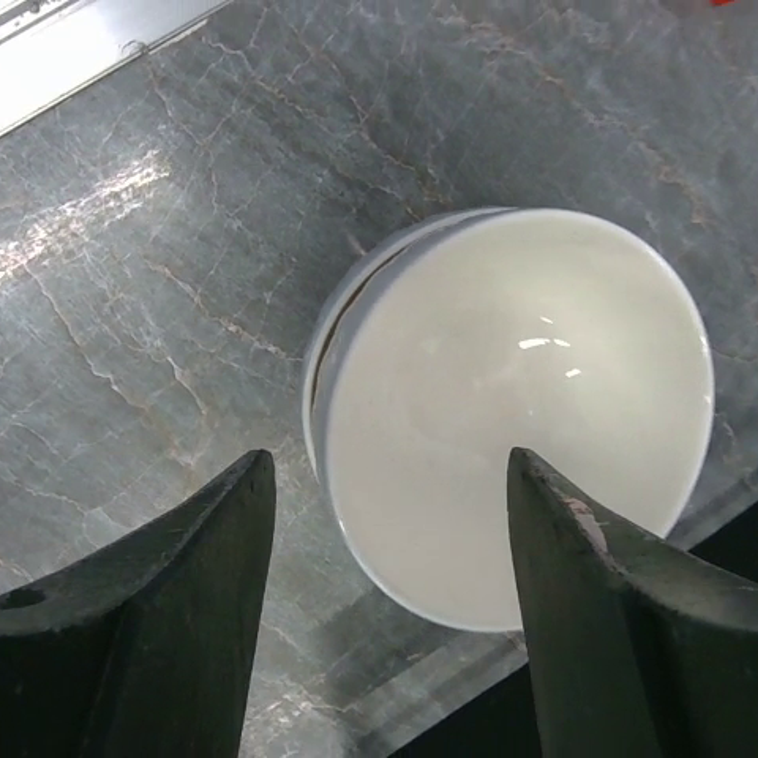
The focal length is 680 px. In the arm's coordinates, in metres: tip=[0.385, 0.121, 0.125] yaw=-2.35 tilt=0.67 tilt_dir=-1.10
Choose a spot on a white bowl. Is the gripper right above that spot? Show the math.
White bowl: at (514, 338)
Where the gripper would land: (364, 430)
Offset right in the picture: about 0.049 m
Offset up in the picture: about 0.017 m
Picture right, in the arm's axes = (cos(yaw), sin(yaw)) = (cos(-2.35), sin(-2.35)) = (-0.703, -0.711)
Picture up, in the arm's axes = (-sin(yaw), cos(yaw)) = (0.711, -0.703)
Move = offset right * picture right + offset up * picture up = 0.049 * (-0.703, -0.711) + 0.017 * (0.711, -0.703) = (-0.022, -0.047) m
New position = tip + move = (0.385, 0.121) + (-0.022, -0.047) = (0.363, 0.074) m
Distance to move = sqrt((-0.022)^2 + (-0.047)^2) = 0.052 m
Lined up (within 0.02 m)? 0.052 >= 0.02, so no
